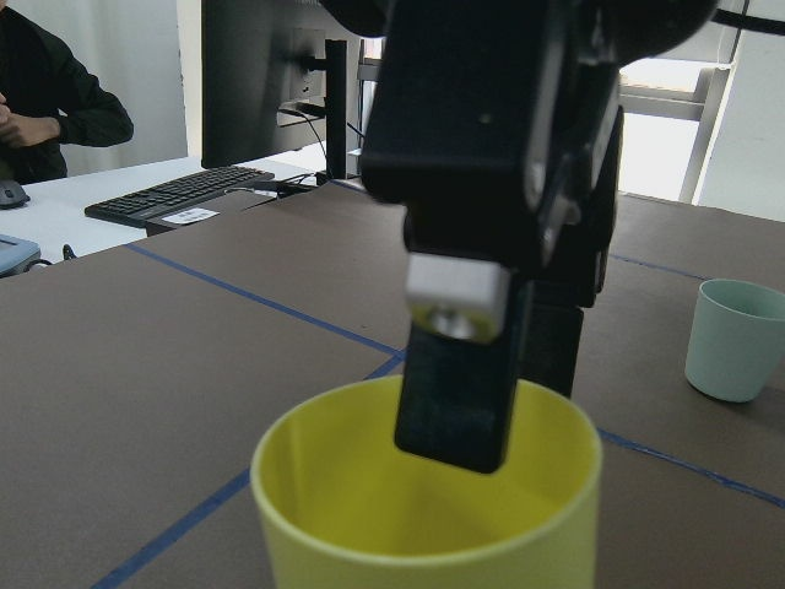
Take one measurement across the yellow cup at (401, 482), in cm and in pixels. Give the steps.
True size: about 7.0 cm
Opposite edges: (252, 482), (597, 482)
Size in the image = 597 - 252 = 345 px
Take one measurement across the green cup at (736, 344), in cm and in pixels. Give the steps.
True size: about 10.3 cm
Opposite edges: (727, 400), (748, 282)
Size in the image = sqrt((748 - 727)^2 + (400 - 282)^2) = 120 px
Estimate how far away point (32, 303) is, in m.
0.537
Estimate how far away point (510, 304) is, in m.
0.107
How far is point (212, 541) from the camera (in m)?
0.312
